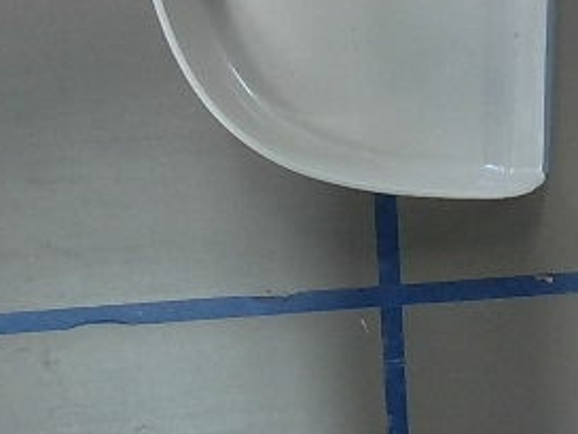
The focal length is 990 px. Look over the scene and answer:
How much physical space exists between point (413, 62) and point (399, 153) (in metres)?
0.04

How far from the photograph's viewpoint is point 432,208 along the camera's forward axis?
0.44 metres

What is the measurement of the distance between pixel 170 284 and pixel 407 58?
0.14m

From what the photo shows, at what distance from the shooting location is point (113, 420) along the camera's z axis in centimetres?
45.5

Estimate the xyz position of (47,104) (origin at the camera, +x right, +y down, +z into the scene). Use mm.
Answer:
(-104, -48, 435)

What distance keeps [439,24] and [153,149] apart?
0.440ft

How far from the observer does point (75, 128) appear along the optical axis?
1.431 ft

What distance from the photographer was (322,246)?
44.3cm

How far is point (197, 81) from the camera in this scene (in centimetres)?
37.6

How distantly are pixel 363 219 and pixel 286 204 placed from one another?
0.113 ft

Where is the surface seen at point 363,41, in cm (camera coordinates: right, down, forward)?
(3.2, -7.5, 42.7)

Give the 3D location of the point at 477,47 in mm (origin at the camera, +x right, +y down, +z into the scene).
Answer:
(80, -72, 426)

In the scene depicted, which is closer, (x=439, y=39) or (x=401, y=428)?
(x=439, y=39)

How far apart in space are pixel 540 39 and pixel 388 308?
0.439 feet

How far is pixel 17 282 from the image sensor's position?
1.464ft

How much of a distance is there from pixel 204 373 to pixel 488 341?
13.1 centimetres

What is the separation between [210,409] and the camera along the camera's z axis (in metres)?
0.45

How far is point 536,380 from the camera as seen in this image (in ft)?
1.48

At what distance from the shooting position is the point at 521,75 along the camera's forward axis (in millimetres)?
427
